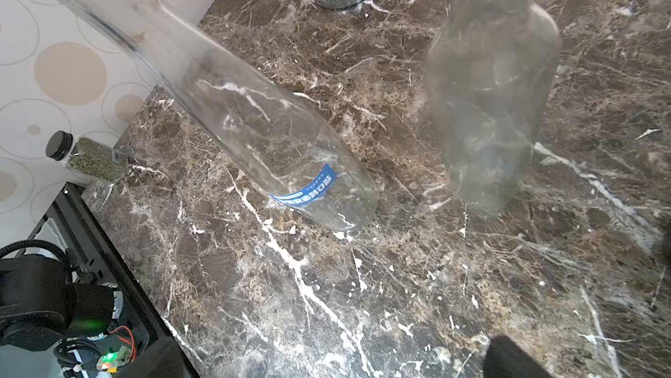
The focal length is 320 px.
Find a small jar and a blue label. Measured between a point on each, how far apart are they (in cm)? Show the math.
Small jar: at (87, 157), depth ~ 51.3 cm
Blue label: at (320, 184), depth ~ 24.5 cm
Offset in the image plane ~ 38.4 cm
Depth offset = 51.3 - 24.5 = 26.8 cm
Straight-line distance = sqrt(offset in the image plane**2 + depth offset**2) = sqrt(38.4**2 + 26.8**2) = 46.8 cm
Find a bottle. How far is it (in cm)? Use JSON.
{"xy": [494, 51], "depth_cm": 13.9}
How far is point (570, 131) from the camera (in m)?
0.304
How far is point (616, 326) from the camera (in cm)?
24.5
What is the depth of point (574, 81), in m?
0.318
